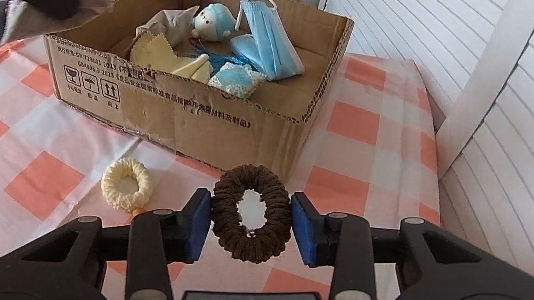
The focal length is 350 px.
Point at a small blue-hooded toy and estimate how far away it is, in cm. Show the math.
Position in the image: (215, 22)
Endpoints: (211, 41), (216, 3)
Span in pixels = √((216 − 211)² + (41 − 3)²) = 38 px
Actual span ≈ 4.8 cm
Depth = focal length × actual span / span in pixels = 350 × 4.8 / 38 = 44.2 cm
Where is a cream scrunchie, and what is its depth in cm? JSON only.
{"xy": [124, 167], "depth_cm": 26.8}
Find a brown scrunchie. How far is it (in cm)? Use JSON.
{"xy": [264, 243], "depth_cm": 13.5}
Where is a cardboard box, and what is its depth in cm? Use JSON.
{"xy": [220, 129], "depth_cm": 25.9}
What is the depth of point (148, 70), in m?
0.25
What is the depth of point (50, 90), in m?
0.34
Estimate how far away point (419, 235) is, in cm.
8.1
